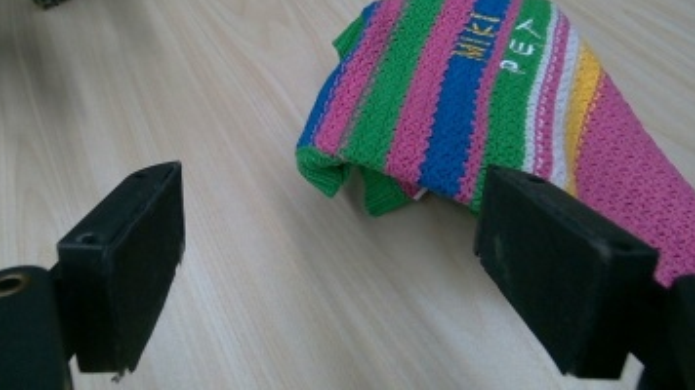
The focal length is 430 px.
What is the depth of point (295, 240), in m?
0.207
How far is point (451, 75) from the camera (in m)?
0.176
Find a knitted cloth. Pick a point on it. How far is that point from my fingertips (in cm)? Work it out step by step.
Where the fingertips would meet: pixel (321, 188), depth ≈ 11.2 cm
Knitted cloth: pixel (469, 86), depth ≈ 17.0 cm
Forward = object depth - fingertip depth = 17.0 - 11.2 = 5.8 cm
Right of the fingertips ≈ 6.4 cm
Down from the fingertips ≈ -3.7 cm
Distance = √(forward² + right² + down²) = √(5.8² + 6.4² + (-3.7)²) = 9.4 cm
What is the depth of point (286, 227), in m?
0.212
